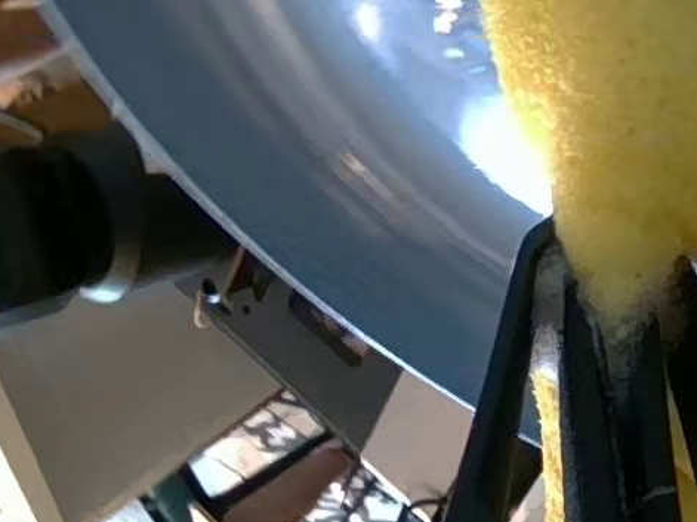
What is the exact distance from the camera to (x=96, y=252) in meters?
0.460

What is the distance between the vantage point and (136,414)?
178.4 centimetres

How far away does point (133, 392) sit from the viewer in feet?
5.946

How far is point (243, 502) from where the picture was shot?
197.3cm

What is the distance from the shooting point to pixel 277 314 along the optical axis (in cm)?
52.9

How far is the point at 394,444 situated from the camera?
1.581 feet

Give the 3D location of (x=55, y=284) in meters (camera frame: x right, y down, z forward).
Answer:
(-0.124, 0.011, 0.439)

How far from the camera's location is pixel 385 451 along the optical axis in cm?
48.6

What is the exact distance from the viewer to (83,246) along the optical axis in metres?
0.455

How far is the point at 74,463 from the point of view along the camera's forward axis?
5.457 ft

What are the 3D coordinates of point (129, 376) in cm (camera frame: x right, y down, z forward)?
(-38.9, 21.2, 181.7)
